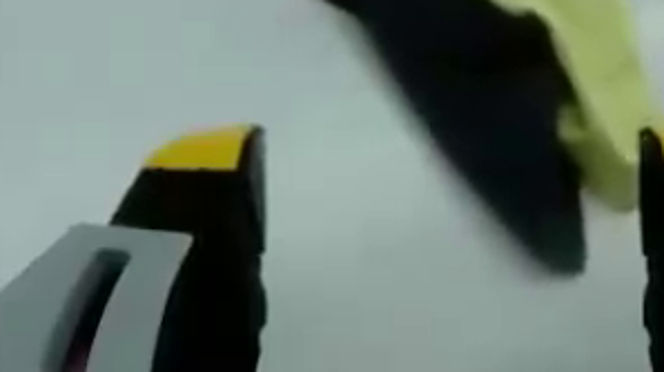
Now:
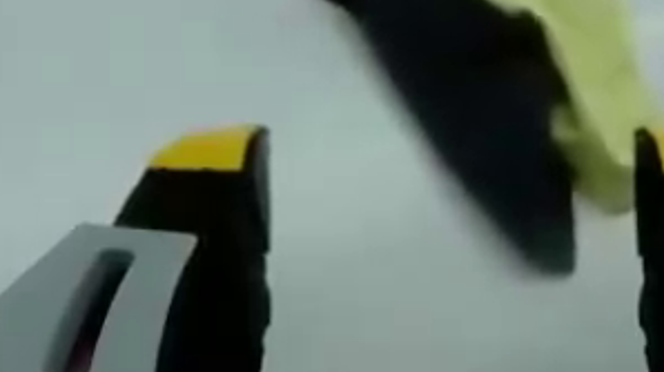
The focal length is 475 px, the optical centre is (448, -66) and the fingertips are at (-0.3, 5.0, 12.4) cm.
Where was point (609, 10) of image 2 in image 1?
[611, 5]
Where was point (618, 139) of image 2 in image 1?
[624, 138]
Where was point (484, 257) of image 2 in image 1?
[490, 257]
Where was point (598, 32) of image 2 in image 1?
[601, 28]
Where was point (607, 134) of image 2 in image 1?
[613, 133]
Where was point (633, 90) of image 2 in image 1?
[637, 87]
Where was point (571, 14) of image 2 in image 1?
[574, 11]
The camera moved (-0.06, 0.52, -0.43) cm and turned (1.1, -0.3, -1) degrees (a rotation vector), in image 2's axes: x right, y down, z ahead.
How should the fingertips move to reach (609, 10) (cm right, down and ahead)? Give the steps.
Same point in image 1: (611, 5)
Lens distortion: small
Without the rotation = (611, 5) rotated by (-1.1, 0.3, 1) degrees = (613, 17)
Disparity in y = 17 - 10 = 7 px, too small to triangulate
Depth by eye ≈ 32.9 cm
Right of the camera ≈ 11.7 cm
Down from the camera ≈ 5.5 cm
From the fingertips = (right, down, depth) - fingertips = (11.7, 5.5, 32.9) - (-0.3, 5.0, 12.4) = (12.0, 0.5, 20.5) cm
Between the fingers? no
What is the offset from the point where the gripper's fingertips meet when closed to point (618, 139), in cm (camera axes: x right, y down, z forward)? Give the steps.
Same point in image 1: (624, 138)
Lens distortion: too large to triangulate
Depth by eye ≈ 21.0 cm
Right of the camera ≈ 8.5 cm
Down from the camera ≈ 10.2 cm
From the fingertips = (right, down, depth) - fingertips = (8.5, 10.2, 21.0) - (-0.3, 5.0, 12.4) = (8.8, 5.2, 8.6) cm
Between the fingers? no
